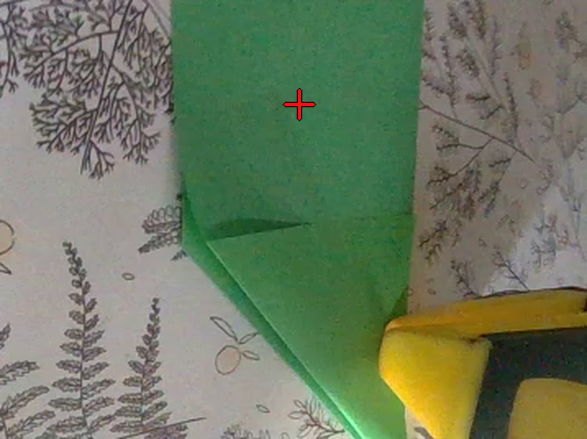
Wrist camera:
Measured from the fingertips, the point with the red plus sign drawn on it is 11.0 cm away.
